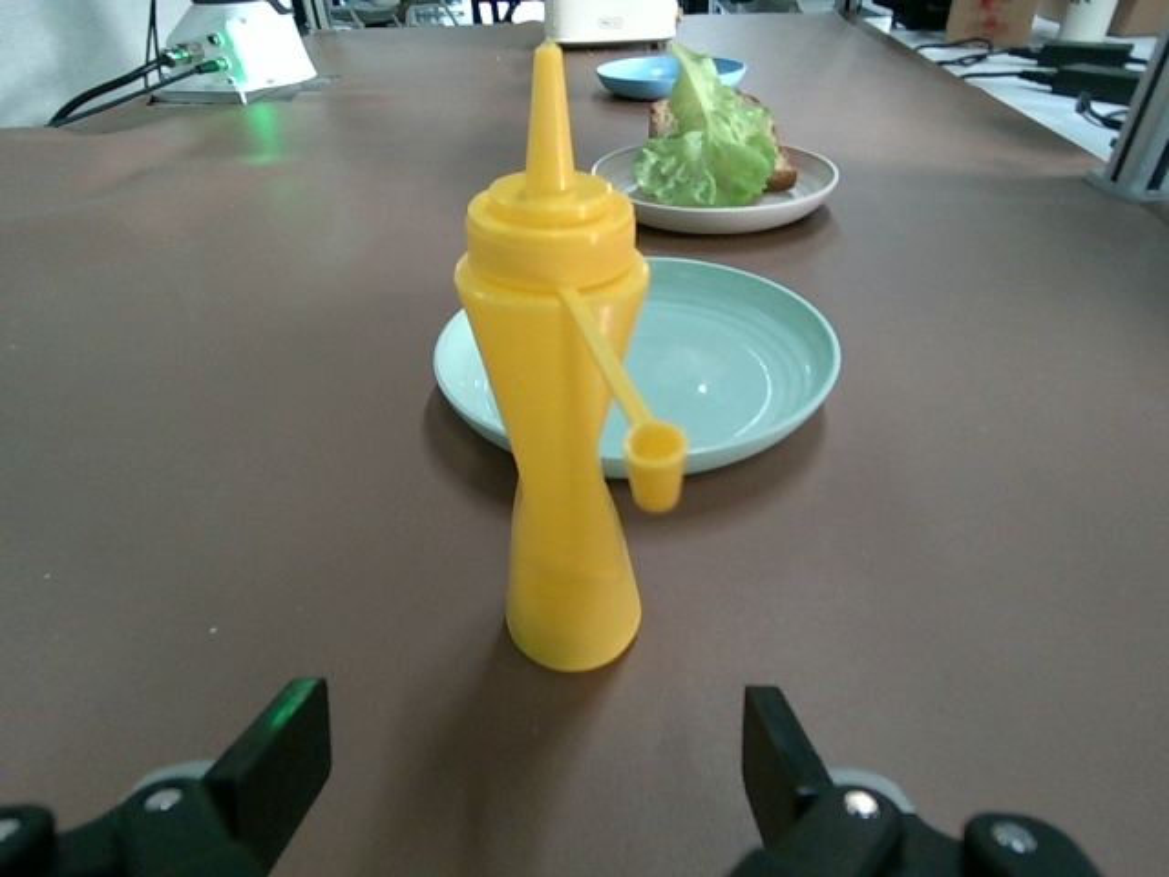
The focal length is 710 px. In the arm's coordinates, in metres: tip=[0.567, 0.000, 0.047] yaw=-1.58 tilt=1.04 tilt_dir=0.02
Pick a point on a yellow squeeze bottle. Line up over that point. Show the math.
Yellow squeeze bottle: at (554, 273)
Where the gripper would land: (559, 807)
Error right in the picture ≈ 0.008 m
Error up in the picture ≈ 0.041 m
Picture right, in the arm's axes = (cos(yaw), sin(yaw)) = (cos(-1.58), sin(-1.58)) = (-0.009, -1.000)
Picture up, in the arm's axes = (-sin(yaw), cos(yaw)) = (1.000, -0.009)
Move = error right · picture right + error up · picture up = 0.008 · (-0.009, -1.000) + 0.041 · (1.000, -0.009) = (0.041, -0.008) m
Target = tip + move = (0.567, 0.000) + (0.041, -0.008) = (0.608, -0.008) m
Distance to move = √(0.041² + (-0.008)²) = 0.042 m
Lined up before the move (within 0.02 m)? 0.042 ≥ 0.02, so no
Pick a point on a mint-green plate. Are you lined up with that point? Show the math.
Mint-green plate: at (733, 360)
Where the gripper would land: (559, 807)
Error right in the picture ≈ 0.087 m
Error up in the picture ≈ 0.225 m
Picture right, in the arm's axes = (cos(yaw), sin(yaw)) = (cos(-1.58), sin(-1.58)) = (-0.009, -1.000)
Picture up, in the arm's axes = (-sin(yaw), cos(yaw)) = (1.000, -0.009)
Move = error right · picture right + error up · picture up = 0.087 · (-0.009, -1.000) + 0.225 · (1.000, -0.009) = (0.224, -0.089) m
Target = tip + move = (0.567, 0.000) + (0.224, -0.089) = (0.791, -0.089) m
Distance to move = √(0.224² + (-0.089)²) = 0.241 m
Lined up (within 0.02 m)? 0.241 ≥ 0.02, so no
